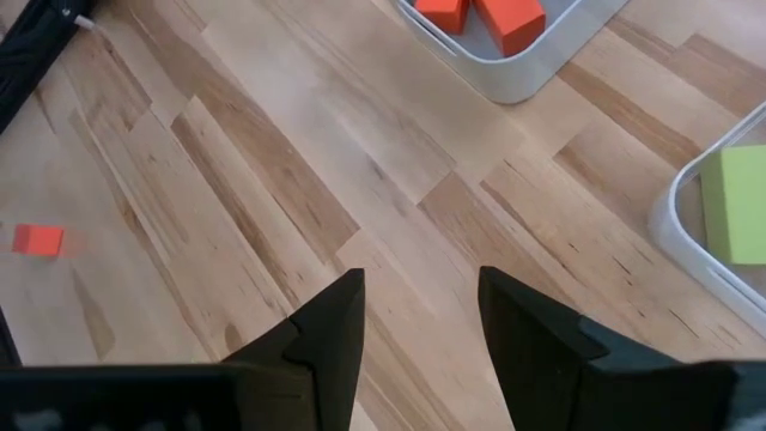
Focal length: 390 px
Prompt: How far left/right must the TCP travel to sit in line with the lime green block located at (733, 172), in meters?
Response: Right: 0.168 m

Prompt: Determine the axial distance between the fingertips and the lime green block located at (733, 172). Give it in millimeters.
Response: 100 mm

